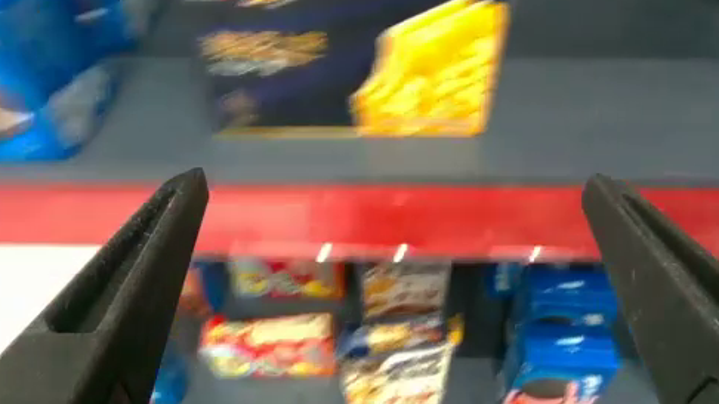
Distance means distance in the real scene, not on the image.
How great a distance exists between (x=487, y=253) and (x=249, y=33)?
0.180 metres

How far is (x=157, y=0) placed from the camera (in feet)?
1.330

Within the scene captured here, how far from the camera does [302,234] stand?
0.281 meters

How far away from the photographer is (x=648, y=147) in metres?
0.284

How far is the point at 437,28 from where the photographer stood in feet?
0.817

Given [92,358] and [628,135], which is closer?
[92,358]

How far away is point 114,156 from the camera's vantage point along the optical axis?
0.290 m

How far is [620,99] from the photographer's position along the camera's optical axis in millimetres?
316

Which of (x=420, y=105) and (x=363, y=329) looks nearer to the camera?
(x=420, y=105)

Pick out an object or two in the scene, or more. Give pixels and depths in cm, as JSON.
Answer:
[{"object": "dark box", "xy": [349, 46], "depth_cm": 25.9}]

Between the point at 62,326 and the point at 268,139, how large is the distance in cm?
22.4

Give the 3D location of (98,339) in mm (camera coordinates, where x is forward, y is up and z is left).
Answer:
(76, -22, 42)

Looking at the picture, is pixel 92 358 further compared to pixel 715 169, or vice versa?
pixel 715 169

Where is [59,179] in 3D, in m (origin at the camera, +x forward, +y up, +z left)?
(0.277, 0.013, 0.174)

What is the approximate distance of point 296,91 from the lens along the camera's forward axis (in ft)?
0.913

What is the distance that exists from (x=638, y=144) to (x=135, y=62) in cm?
34.5

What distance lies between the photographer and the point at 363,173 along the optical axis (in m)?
0.274

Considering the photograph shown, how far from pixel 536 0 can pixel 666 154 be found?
19.9cm
